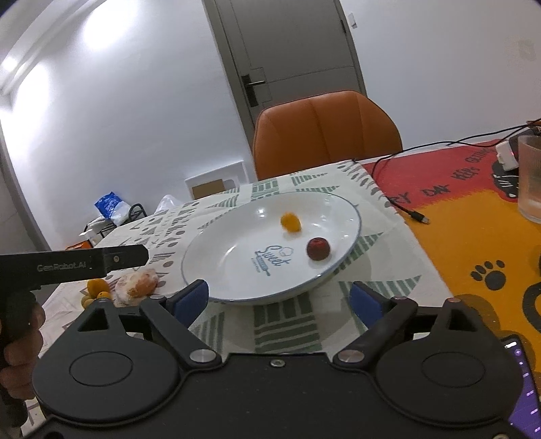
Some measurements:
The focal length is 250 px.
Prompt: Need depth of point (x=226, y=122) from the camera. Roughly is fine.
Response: 1636 mm

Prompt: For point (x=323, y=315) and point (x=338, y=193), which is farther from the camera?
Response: Point (x=338, y=193)

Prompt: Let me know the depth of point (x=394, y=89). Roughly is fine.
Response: 1130 mm

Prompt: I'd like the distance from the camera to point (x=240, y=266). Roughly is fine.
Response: 304 mm

